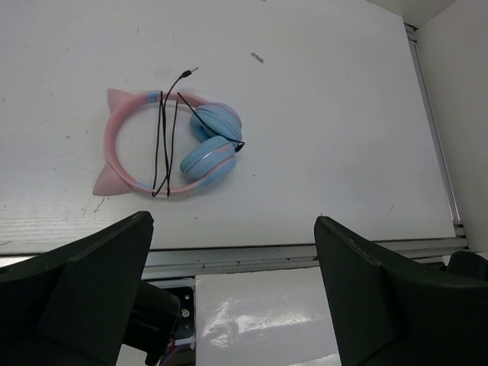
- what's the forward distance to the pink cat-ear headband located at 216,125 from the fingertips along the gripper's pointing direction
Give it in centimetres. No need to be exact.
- The pink cat-ear headband located at 216,125 is 28 centimetres ahead.
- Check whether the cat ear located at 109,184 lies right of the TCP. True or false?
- false
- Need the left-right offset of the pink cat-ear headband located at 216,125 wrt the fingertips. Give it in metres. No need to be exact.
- Just about 0.04 metres left.
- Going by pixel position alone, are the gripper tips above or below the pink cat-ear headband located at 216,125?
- The gripper tips appear below the pink cat-ear headband located at 216,125 in the image.
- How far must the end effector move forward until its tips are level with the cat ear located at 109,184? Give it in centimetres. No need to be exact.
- 19 centimetres from the fingertips.
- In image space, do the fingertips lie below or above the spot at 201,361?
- The fingertips appear above the spot at 201,361 in the frame.
